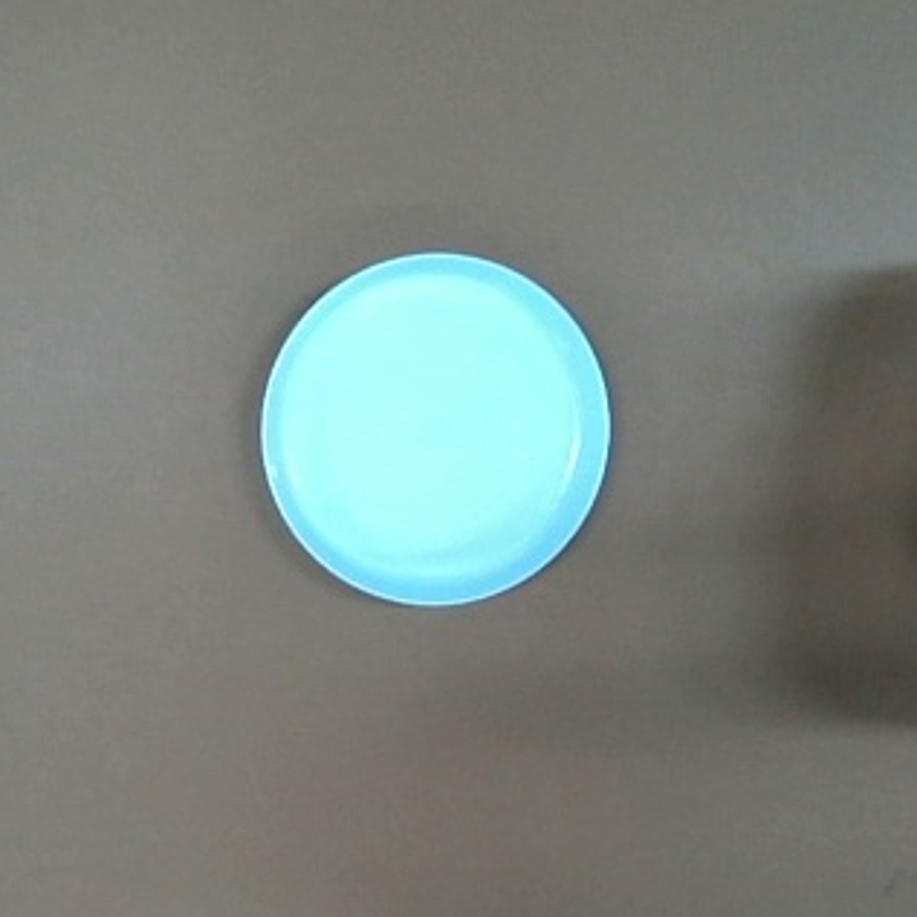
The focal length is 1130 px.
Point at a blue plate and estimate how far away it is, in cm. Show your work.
Location: (438, 403)
Edge pixels: (313, 553), (560, 305)
Size in pixels = sqrt((560 - 313)^2 + (553 - 305)^2) = 350 px
True size ≈ 18.5 cm
Depth = focal length * true size / size in pixels = 1130 * 18.5 / 350 = 59.7 cm
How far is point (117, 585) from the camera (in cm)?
62.4
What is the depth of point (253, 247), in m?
0.60
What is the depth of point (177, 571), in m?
0.62
